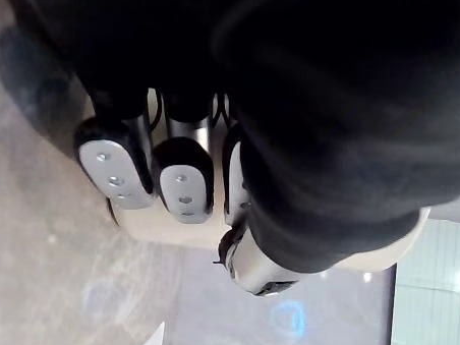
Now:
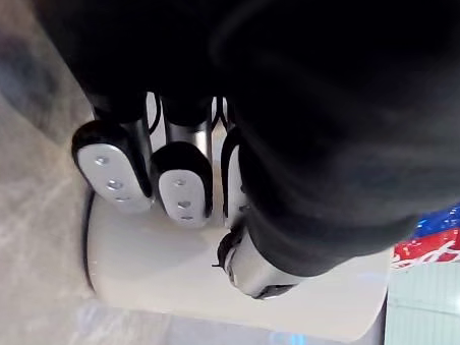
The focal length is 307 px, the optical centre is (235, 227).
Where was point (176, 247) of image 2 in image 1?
hidden
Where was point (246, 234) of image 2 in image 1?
on the gripper
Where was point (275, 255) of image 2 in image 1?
on the gripper
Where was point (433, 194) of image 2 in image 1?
on the gripper
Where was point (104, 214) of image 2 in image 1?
hidden
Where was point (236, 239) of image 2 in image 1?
on the gripper
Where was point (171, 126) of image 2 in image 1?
on the gripper
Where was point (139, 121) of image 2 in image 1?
on the gripper
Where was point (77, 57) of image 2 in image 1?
on the gripper
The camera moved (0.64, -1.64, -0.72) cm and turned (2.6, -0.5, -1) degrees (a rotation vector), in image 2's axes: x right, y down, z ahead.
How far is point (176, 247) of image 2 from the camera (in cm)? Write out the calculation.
Same point in image 1: hidden, so can't triangulate
Estimated depth ≈ 14.1 cm
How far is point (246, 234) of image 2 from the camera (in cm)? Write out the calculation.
Same point in image 1: it moves with the camera, so can't triangulate
Estimated depth ≈ 9.6 cm
